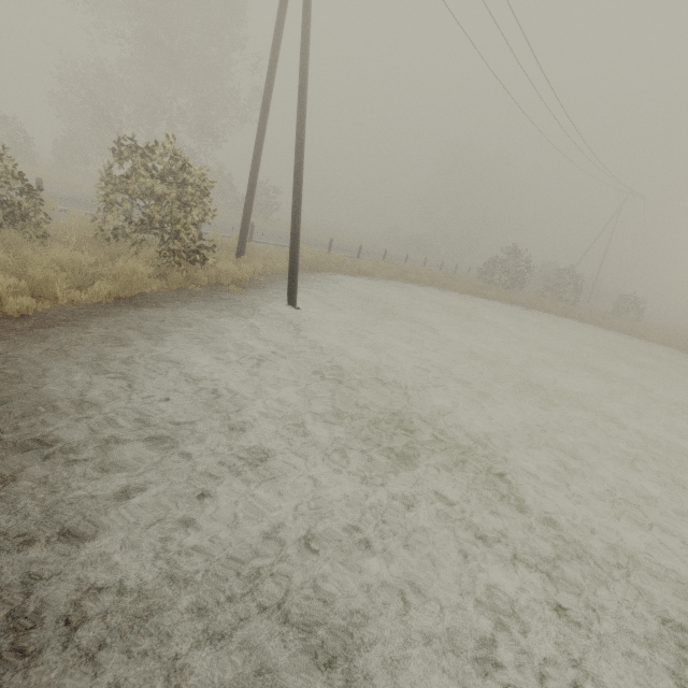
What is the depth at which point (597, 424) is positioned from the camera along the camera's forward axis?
25.2ft

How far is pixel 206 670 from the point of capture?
209 centimetres

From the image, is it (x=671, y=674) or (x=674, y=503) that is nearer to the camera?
(x=671, y=674)

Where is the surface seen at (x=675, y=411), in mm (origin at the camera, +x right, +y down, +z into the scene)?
(9859, 1997, 10227)

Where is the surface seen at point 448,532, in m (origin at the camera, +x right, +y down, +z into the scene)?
(1.11, 1.99, 3.63)

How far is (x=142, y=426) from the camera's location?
12.5 ft

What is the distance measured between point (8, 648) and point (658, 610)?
17.6ft

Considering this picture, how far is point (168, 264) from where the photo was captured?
796 centimetres

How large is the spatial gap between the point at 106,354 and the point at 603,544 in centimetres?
691

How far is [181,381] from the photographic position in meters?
4.82

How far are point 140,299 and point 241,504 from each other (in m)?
5.54

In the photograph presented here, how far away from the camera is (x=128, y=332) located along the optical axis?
223 inches

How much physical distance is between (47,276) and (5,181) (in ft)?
9.19

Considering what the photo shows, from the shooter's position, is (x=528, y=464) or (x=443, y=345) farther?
(x=443, y=345)

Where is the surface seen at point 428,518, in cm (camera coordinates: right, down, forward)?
(92, 190, 374)

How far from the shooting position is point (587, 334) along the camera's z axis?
20125 mm

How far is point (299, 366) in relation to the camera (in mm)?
6312

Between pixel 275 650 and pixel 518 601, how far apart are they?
222cm

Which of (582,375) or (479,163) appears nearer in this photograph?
(582,375)

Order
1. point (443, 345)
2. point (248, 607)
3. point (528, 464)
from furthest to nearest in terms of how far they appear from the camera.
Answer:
point (443, 345)
point (528, 464)
point (248, 607)

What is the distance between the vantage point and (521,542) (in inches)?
149

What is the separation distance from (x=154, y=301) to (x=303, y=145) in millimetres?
5455

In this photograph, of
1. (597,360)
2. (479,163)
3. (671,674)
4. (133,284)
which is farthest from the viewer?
(479,163)
